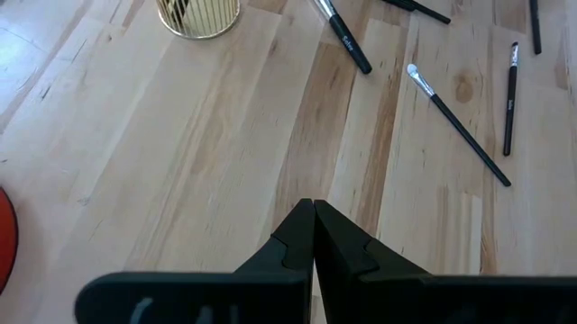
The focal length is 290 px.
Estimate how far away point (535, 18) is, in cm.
33.0
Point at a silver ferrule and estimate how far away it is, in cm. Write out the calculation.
Pixel: (417, 77)
Opposite edges: (408, 65), (431, 95)
Apparent size = √((431 − 408)² + (95 − 65)²) = 38 px
Actual size ≈ 3.8 cm
Distance = focal length × actual size / apparent size = 290 × 3.8 / 38 = 29.0 cm
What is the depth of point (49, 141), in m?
0.232
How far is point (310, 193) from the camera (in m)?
0.239
